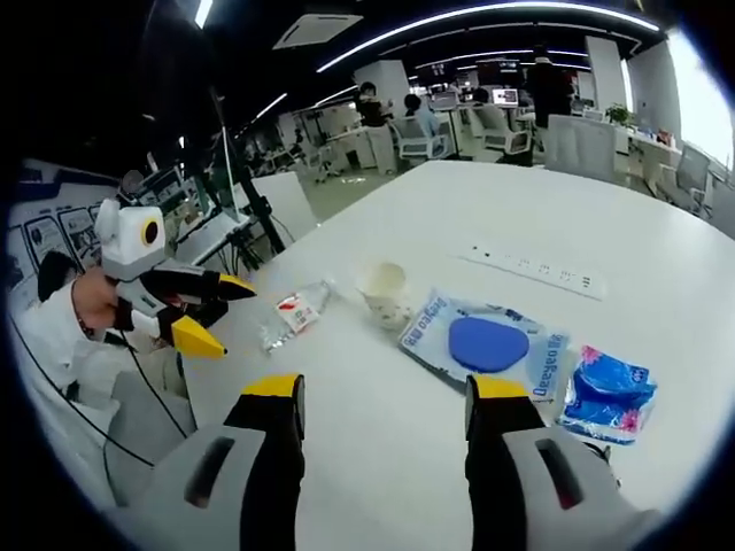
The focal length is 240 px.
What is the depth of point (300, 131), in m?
4.67
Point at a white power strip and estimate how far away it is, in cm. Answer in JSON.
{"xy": [580, 281], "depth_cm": 30.3}
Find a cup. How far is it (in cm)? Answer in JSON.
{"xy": [381, 287], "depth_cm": 33.8}
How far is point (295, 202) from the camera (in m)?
2.01
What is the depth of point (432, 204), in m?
0.65
